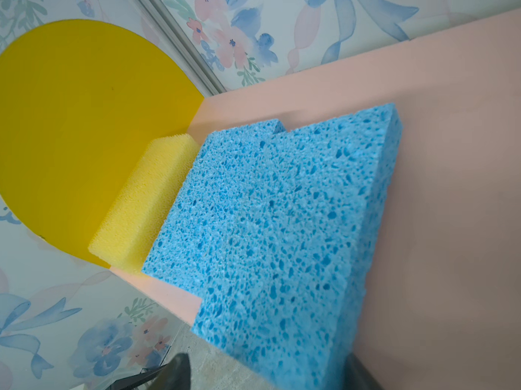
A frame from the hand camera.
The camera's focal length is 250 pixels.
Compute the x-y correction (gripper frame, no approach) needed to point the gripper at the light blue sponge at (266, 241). Right: 0.3 cm; up: 2.3 cm.
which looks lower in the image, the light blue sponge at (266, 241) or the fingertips The fingertips.
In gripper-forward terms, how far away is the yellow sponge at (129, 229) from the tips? 10.8 cm.
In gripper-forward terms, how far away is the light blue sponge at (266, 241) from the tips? 4.8 cm.
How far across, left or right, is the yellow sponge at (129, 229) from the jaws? Left: 9.9 cm.
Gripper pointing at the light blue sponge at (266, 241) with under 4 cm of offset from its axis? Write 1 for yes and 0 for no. 1
